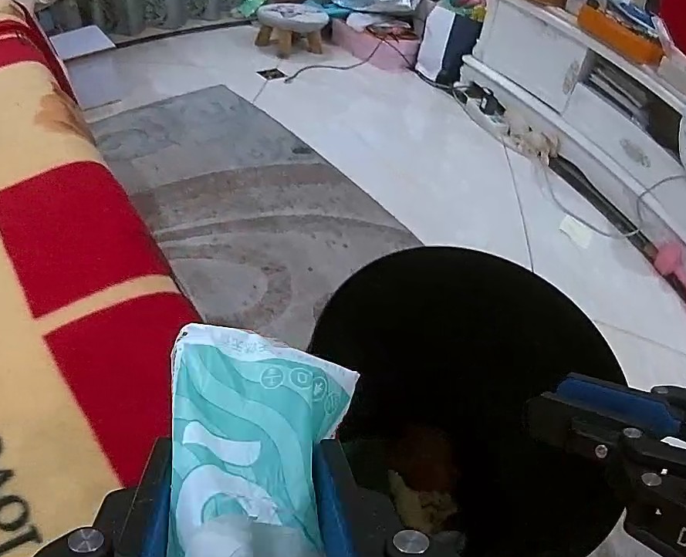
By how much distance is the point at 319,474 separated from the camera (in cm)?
10.3

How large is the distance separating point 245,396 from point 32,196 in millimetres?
232

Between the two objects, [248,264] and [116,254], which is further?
[248,264]

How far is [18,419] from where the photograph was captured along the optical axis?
156mm

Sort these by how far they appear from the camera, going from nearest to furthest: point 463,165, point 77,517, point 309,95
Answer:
point 77,517 → point 463,165 → point 309,95

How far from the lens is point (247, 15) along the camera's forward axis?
1.837 m

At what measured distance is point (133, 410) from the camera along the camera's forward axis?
17.2 centimetres

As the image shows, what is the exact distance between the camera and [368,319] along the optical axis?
28.1 centimetres

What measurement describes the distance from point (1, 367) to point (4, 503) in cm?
6.5

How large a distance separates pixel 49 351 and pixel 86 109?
1.324 m

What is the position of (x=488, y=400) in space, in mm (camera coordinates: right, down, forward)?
(114, 89, 347)

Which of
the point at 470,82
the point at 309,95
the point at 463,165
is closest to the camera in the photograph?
the point at 463,165

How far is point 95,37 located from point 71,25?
1.633 feet

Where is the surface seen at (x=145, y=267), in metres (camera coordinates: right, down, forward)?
(-0.099, -0.007, 0.226)

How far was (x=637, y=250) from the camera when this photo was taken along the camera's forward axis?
4.081 ft

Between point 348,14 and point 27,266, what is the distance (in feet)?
6.033

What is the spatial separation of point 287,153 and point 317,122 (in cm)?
20.5

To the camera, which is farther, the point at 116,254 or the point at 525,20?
the point at 525,20

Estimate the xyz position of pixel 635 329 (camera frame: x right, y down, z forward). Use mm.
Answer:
(737, 95, 1020)

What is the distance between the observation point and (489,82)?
60.07 inches

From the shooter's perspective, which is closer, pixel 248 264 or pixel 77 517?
pixel 77 517

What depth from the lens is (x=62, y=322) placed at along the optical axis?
0.191 m

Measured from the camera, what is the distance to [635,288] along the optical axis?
3.689 feet
